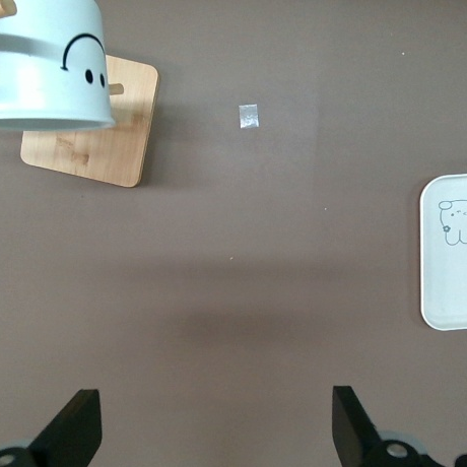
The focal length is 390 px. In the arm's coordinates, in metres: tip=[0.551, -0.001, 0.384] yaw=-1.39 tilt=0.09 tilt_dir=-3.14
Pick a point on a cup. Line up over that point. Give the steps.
Cup: at (34, 70)
Going straight down, the gripper lands at: (240, 243)
Offset right in the image: about -0.117 m
Offset up in the image: about 0.158 m
Image right, in the arm's axes = (cos(yaw), sin(yaw)) = (cos(-1.39), sin(-1.39)) = (0.180, -0.984)
Image up, in the arm's axes = (-sin(yaw), cos(yaw)) = (0.984, 0.180)
Move = offset right * image right + offset up * image up = -0.117 * (0.180, -0.984) + 0.158 * (0.984, 0.180) = (0.134, 0.144) m
New position = tip + move = (0.551, -0.001) + (0.134, 0.144) = (0.685, 0.143) m
Distance to move = sqrt(0.134^2 + 0.144^2) = 0.197 m
Lined up already (within 0.02 m)? 0.197 >= 0.02, so no
